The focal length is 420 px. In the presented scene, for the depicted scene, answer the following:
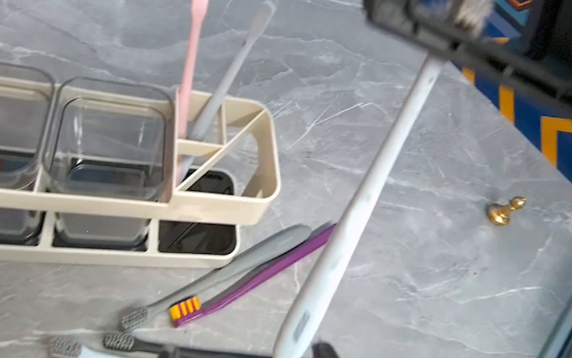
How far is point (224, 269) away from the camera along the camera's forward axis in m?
0.359

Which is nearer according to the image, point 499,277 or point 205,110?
point 205,110

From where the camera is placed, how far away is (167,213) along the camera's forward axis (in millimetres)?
269

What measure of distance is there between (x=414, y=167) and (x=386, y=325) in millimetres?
188

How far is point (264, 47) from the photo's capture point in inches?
20.40

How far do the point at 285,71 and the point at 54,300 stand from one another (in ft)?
1.104

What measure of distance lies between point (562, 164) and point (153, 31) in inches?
24.57

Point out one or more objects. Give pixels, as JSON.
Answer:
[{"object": "white toothbrush", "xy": [358, 207]}]

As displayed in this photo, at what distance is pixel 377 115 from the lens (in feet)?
1.760

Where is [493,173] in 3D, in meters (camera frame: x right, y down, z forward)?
(0.261, -0.010, 0.565)

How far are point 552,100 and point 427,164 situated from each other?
40.0 centimetres

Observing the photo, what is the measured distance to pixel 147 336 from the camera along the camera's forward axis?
0.319 meters

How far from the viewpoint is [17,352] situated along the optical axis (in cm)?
28.1

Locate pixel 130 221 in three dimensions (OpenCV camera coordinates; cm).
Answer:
(-12.3, 3.0, 32.8)

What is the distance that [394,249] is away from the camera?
44.5 centimetres

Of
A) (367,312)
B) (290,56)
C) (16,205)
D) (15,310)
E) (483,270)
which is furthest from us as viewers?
(290,56)

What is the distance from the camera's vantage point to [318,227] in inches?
16.68

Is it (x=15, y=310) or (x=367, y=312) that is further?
(x=367, y=312)
